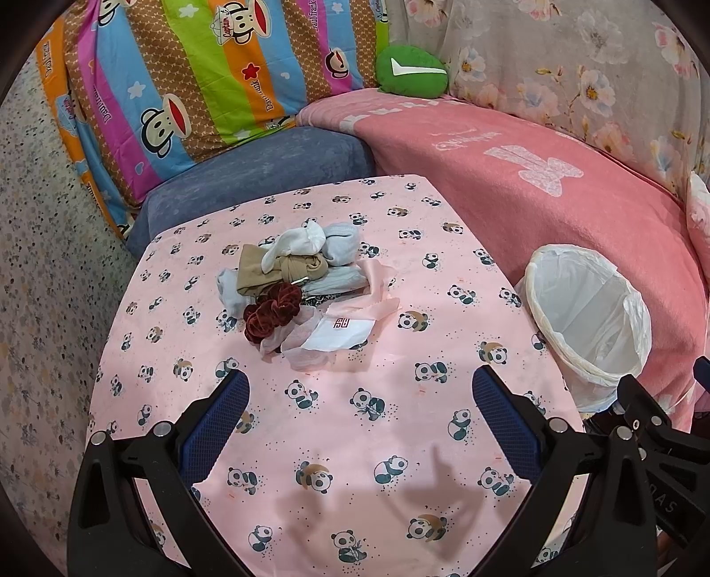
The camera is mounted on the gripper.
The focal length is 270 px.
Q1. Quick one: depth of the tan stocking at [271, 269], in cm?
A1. 30.5 centimeters

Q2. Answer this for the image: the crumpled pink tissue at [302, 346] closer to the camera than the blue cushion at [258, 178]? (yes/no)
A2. Yes

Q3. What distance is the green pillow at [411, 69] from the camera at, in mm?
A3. 940 millimeters

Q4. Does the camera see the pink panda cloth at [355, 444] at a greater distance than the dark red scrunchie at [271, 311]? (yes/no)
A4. No

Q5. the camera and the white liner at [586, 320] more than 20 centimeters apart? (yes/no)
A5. Yes

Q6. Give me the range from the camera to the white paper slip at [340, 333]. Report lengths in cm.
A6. 26.6 centimeters

